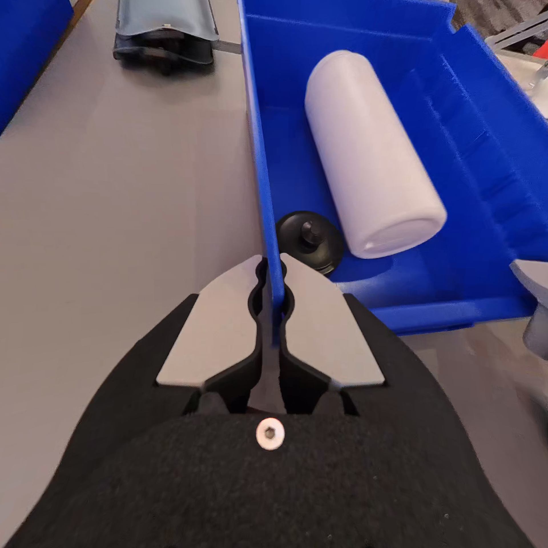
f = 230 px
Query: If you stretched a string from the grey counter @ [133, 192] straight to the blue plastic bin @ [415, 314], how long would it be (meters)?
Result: 0.251
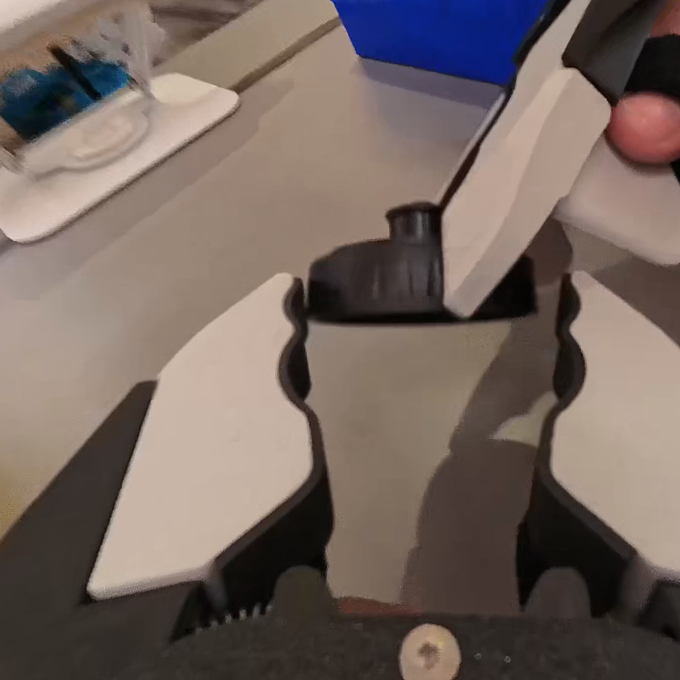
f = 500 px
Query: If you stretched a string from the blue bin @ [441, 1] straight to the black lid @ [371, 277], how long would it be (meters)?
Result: 0.326
